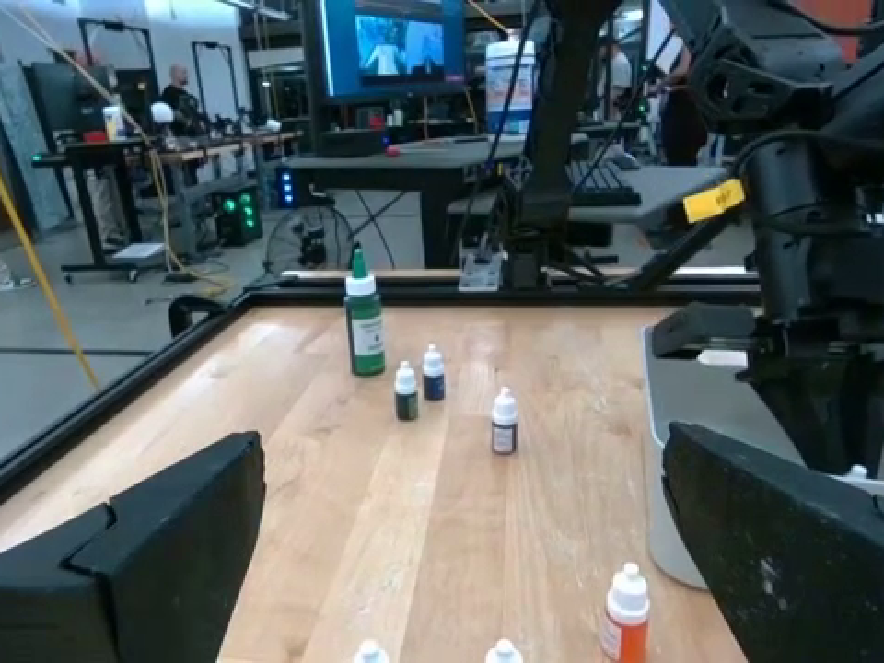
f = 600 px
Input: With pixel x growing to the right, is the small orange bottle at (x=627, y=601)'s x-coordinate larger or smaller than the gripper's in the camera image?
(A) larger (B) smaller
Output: (A) larger
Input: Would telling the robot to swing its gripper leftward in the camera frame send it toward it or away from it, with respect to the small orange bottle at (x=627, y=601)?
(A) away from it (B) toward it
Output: (A) away from it
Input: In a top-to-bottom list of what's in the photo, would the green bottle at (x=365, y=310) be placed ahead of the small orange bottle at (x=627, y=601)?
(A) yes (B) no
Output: (A) yes
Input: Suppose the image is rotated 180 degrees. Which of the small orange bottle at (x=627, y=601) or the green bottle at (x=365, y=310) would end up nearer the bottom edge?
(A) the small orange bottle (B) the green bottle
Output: (B) the green bottle
